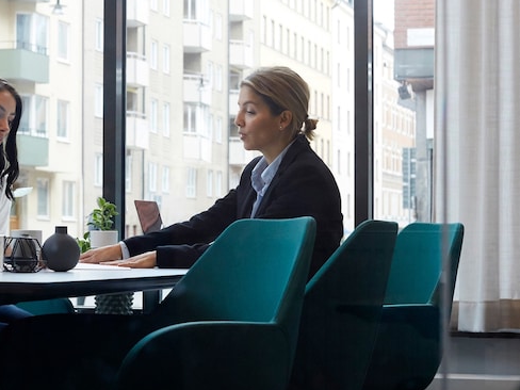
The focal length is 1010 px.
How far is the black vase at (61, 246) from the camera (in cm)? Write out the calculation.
Edge pixels: (61, 225), (61, 272)
Real size ≈ 10.8 cm
Size in the image = 272 - 225 = 47 px
Depth = focal length * real size / size in the image = 1010 * 10.8 / 47 = 232.1 cm
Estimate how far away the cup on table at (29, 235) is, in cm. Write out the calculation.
Edge pixels: (11, 230), (43, 240)
Real size ≈ 8.2 cm
Size in the image = sqrt((43 - 11)^2 + (240 - 230)^2) = 34 px
Depth = focal length * real size / size in the image = 1010 * 8.2 / 34 = 243.6 cm
